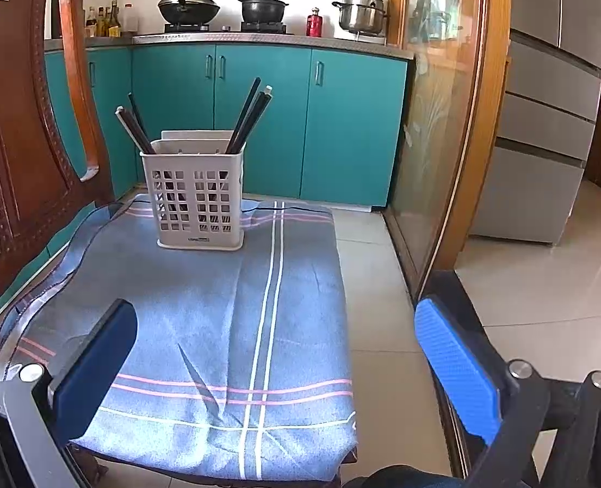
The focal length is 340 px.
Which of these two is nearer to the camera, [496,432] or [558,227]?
[496,432]

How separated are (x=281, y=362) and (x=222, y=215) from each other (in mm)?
237

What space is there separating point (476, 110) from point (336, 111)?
28.48 inches

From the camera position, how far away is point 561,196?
131.6cm

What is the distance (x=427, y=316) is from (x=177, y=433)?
24.4 centimetres

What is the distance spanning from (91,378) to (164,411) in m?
0.232

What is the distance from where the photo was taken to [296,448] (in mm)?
238

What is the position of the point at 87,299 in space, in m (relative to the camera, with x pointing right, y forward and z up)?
(-0.267, 0.360, -0.078)

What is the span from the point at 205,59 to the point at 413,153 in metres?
0.978

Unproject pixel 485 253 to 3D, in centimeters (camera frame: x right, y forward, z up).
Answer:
(86.3, 139.6, -6.4)

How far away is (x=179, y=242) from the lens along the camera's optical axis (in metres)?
0.492

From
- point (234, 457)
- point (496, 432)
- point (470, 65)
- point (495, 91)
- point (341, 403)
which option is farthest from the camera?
point (495, 91)

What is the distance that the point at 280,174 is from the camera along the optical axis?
1.531m

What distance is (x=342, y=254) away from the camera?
4.307ft

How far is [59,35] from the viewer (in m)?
0.911

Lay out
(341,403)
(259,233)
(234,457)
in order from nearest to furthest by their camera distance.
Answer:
(234,457), (341,403), (259,233)

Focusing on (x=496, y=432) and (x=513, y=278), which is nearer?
(x=496, y=432)

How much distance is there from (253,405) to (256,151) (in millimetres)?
1335

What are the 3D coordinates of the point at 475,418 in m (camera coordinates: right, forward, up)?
(0.046, 0.070, -0.047)

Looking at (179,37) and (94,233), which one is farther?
(179,37)

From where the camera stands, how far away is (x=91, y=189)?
477 millimetres

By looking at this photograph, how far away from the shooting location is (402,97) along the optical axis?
51.81 inches

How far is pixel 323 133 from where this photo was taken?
1.418m
